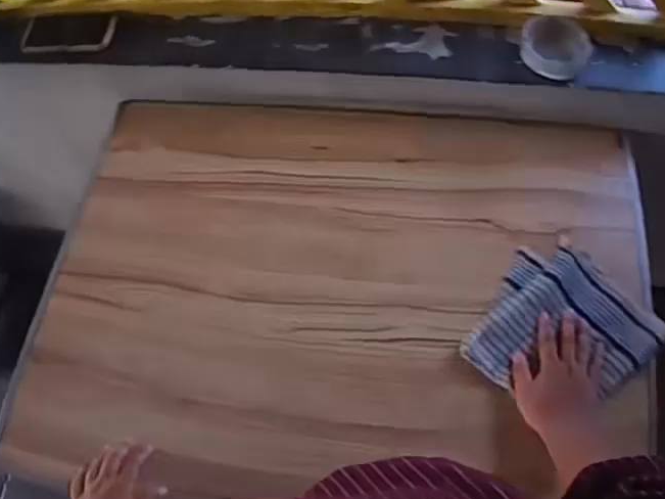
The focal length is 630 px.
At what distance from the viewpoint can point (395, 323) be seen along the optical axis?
2.545 ft

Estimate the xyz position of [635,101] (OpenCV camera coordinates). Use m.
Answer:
(0.479, -0.210, 0.877)

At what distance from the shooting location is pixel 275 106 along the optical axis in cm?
94.2

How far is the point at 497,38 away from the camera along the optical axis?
894mm

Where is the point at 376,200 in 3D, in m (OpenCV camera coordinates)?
(0.062, -0.067, 0.870)

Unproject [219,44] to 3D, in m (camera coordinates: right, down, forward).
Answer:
(-0.174, -0.319, 0.935)

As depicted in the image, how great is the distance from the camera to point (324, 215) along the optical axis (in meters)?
0.866

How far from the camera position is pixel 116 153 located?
927mm

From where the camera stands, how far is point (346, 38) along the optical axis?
2.977 feet

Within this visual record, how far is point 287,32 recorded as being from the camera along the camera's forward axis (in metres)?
0.925

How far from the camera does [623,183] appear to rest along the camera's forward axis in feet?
2.802

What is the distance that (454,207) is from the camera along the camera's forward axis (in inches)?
33.90
